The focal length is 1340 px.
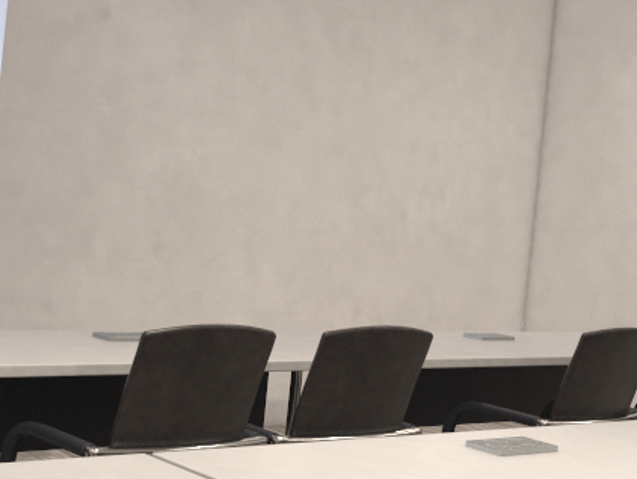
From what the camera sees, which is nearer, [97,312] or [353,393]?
[353,393]

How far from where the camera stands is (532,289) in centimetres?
819

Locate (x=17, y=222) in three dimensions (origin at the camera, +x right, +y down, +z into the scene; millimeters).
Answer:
(-1340, -76, 6028)

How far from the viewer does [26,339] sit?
145 inches

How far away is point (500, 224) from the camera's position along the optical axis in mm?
8019

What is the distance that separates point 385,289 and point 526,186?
126 cm

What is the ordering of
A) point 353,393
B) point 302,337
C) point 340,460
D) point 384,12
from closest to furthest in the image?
1. point 340,460
2. point 353,393
3. point 302,337
4. point 384,12

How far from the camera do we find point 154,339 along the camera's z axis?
118 inches

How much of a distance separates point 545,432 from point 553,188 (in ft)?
17.3

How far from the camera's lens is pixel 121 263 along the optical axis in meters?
6.39

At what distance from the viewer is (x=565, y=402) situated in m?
4.02

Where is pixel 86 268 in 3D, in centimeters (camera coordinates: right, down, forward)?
(-107, 13, 627)

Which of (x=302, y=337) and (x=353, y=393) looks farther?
(x=302, y=337)

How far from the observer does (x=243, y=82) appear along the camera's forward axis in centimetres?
673

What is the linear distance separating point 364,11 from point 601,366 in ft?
11.8

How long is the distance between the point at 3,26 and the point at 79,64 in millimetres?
395

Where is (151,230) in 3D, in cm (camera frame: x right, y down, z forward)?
(-80, -5, 647)

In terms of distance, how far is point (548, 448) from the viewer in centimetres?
273

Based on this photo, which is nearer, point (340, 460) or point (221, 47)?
point (340, 460)

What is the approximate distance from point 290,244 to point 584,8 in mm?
2440

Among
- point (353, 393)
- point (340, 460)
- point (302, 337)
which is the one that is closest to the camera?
point (340, 460)

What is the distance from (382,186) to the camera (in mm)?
7388

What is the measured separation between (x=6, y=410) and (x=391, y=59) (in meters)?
4.01
